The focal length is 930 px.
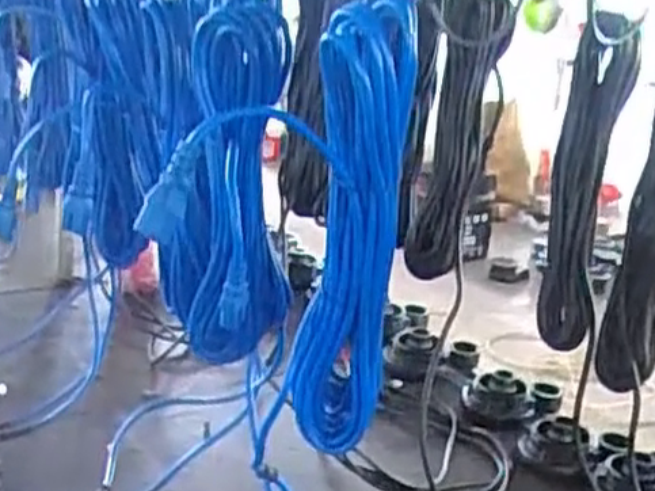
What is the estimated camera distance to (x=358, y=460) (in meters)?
1.26

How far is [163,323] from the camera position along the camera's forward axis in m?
1.60

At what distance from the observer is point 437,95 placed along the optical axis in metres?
1.09

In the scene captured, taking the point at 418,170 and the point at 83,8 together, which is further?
the point at 418,170

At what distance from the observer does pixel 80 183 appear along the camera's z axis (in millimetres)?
1176

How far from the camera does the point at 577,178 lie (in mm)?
955

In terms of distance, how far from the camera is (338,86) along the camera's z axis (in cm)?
66.6

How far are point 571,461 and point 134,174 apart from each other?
733 mm

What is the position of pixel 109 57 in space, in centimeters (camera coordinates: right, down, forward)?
(-22.7, -19.6, 98.3)

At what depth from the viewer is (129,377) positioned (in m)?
1.51

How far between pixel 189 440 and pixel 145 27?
0.66 meters

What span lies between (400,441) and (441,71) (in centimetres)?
58.0

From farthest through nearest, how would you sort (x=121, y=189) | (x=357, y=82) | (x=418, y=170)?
(x=418, y=170), (x=121, y=189), (x=357, y=82)

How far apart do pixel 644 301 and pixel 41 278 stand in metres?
1.32

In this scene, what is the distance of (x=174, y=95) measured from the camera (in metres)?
0.91

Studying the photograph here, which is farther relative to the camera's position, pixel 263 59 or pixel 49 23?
pixel 49 23

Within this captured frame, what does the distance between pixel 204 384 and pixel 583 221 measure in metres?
0.78

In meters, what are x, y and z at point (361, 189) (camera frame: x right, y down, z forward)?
(0.025, -0.042, 0.687)

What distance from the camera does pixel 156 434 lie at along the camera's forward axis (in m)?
1.34

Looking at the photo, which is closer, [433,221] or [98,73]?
[98,73]

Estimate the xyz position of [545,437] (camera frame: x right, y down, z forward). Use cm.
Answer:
(31.9, 28.0, 134.6)

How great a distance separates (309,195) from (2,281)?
0.88m

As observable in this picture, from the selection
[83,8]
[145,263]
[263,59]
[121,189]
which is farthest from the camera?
[145,263]
